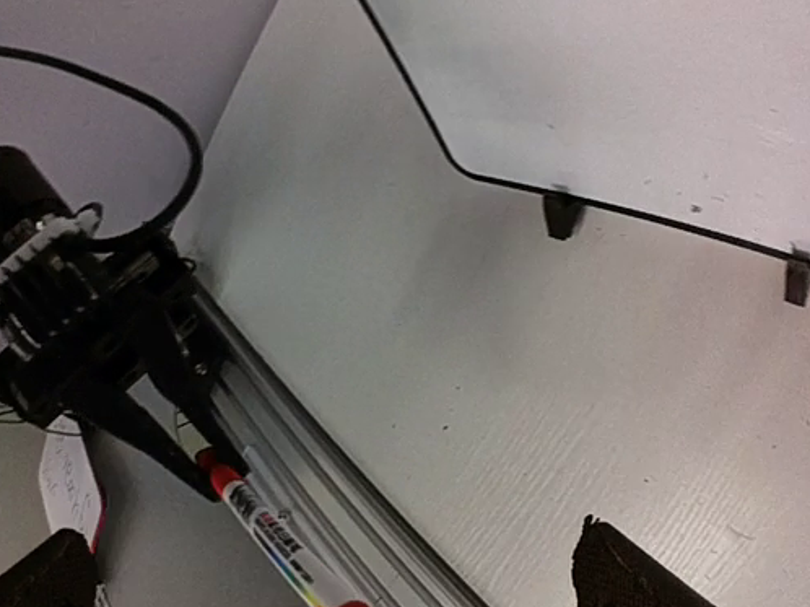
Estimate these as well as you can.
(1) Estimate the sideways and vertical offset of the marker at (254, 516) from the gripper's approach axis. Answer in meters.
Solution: 0.03 m to the left, then 0.07 m down
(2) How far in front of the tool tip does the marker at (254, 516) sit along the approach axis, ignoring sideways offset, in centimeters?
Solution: about 7 cm
